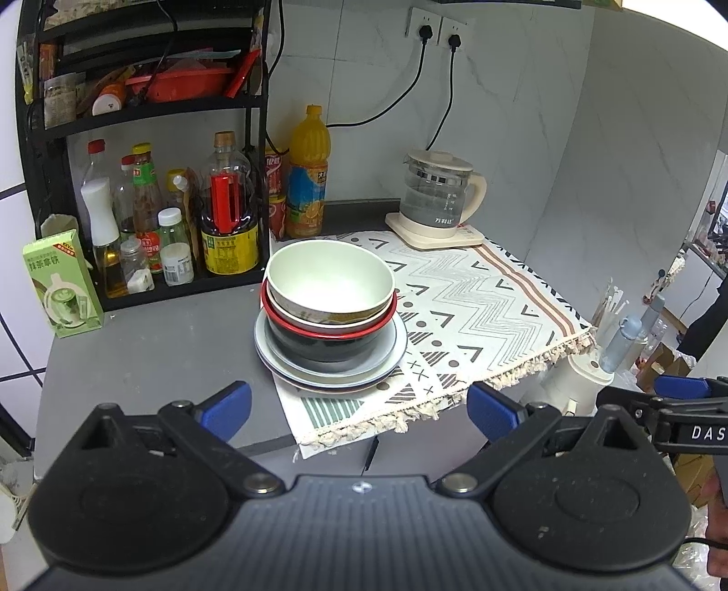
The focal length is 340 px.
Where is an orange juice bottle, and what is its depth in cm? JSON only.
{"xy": [309, 142], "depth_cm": 58.1}
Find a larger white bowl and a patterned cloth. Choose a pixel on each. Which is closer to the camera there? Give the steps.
Larger white bowl: at (322, 282), depth ≈ 45.0 cm
Patterned cloth: at (476, 310), depth ≈ 58.5 cm
Depths: 45.0 < 58.5
Closer: larger white bowl
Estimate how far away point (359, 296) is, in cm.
43.9
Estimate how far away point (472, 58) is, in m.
0.666
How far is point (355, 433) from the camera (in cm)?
38.7
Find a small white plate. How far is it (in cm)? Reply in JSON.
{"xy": [380, 372], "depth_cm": 39.8}
